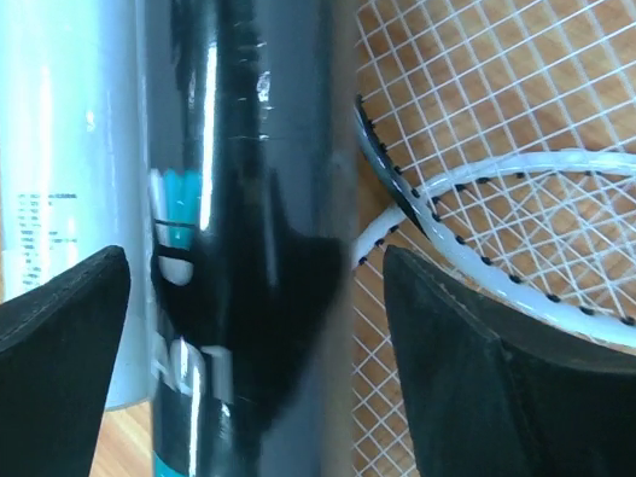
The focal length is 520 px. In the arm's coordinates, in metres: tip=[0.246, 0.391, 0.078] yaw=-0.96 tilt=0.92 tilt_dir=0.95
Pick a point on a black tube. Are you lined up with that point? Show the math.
Black tube: pixel (245, 127)
Where the gripper would land, going straight down: (236, 259)
Error right in the image ≈ 0.014 m
Error up in the image ≈ 0.035 m
Image right, in the arm's axes = (cos(yaw), sin(yaw)) = (cos(-0.96), sin(-0.96)) = (0.574, -0.819)
Image up, in the arm's axes = (-sin(yaw), cos(yaw)) = (0.819, 0.574)
Move = error right × image right + error up × image up = 0.014 × (0.574, -0.819) + 0.035 × (0.819, 0.574) = (0.037, 0.009) m
Target = tip + move = (0.246, 0.391) + (0.037, 0.009) = (0.283, 0.400) m
Length of the move = √(0.037² + 0.009²) = 0.038 m
Lined up (within 0.02 m)? 0.038 ≥ 0.02, so no
